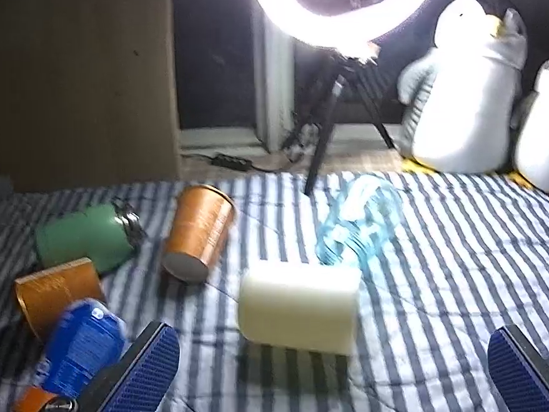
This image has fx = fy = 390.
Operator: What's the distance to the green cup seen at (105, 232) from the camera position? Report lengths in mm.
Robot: 353 millimetres
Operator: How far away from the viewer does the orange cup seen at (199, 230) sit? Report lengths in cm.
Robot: 36.2 centimetres
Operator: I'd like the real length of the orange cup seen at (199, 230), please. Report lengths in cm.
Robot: 10.1 centimetres
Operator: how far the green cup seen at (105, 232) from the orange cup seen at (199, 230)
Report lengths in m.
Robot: 0.106 metres
